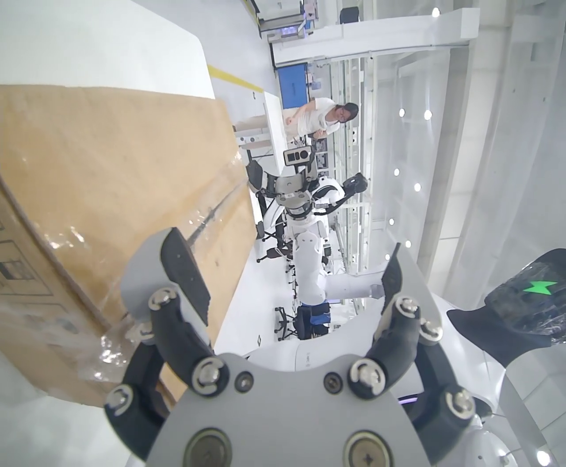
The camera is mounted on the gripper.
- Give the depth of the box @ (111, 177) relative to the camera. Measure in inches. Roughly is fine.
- 5 in.
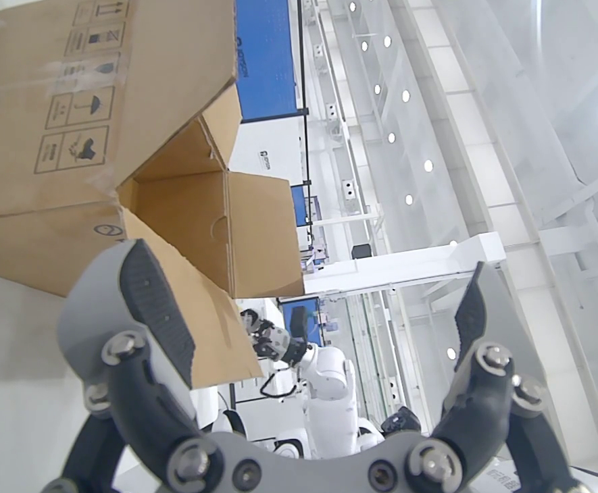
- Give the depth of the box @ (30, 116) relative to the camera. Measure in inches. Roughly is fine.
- 9 in.
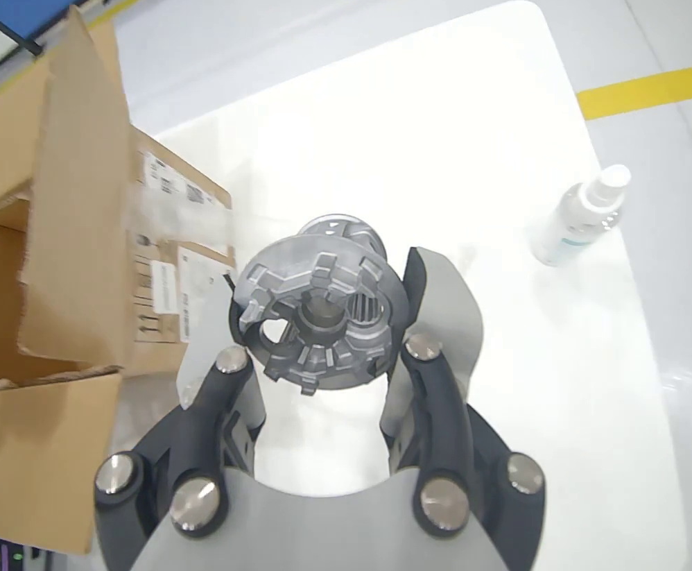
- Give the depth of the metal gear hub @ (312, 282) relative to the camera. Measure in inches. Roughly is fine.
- 4 in.
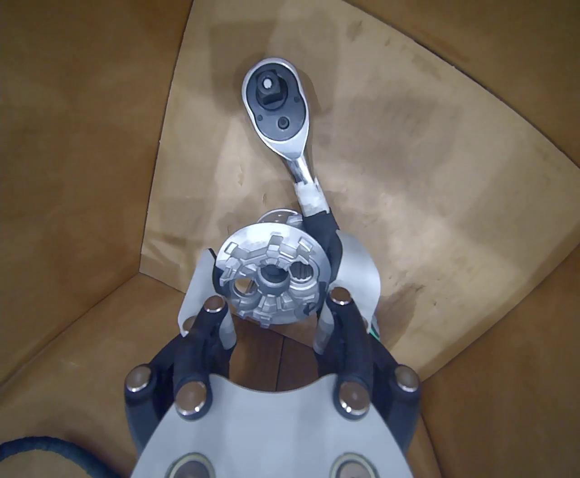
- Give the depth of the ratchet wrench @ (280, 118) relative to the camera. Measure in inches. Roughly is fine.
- 4 in.
